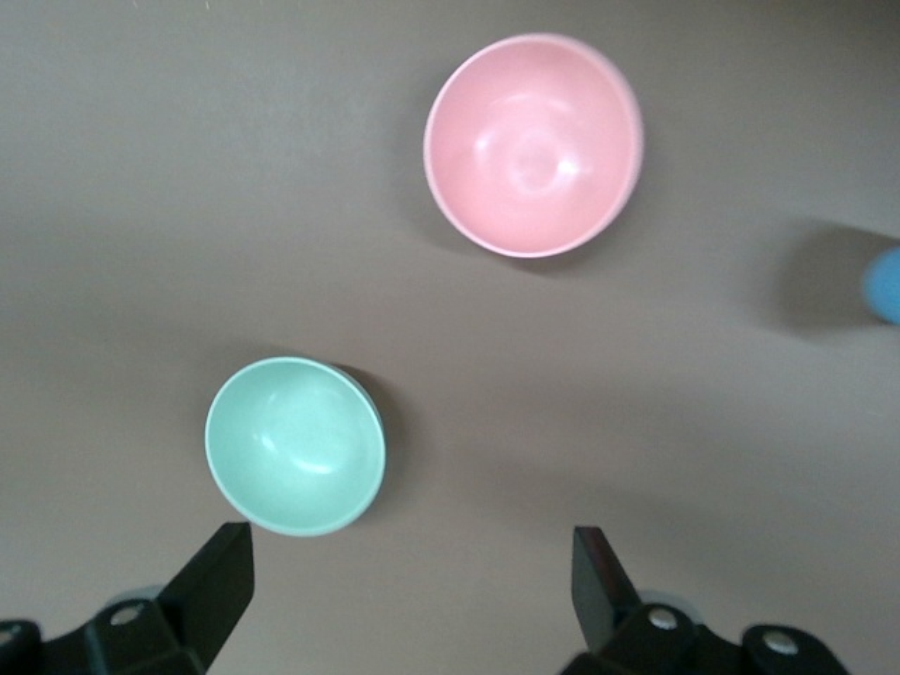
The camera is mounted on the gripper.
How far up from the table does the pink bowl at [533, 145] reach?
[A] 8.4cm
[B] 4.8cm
B
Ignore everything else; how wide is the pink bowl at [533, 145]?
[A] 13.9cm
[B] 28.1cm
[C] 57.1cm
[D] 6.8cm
A
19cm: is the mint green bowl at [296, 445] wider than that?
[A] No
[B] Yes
A
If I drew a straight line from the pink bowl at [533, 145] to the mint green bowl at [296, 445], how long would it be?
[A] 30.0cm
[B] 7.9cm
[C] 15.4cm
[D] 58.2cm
A
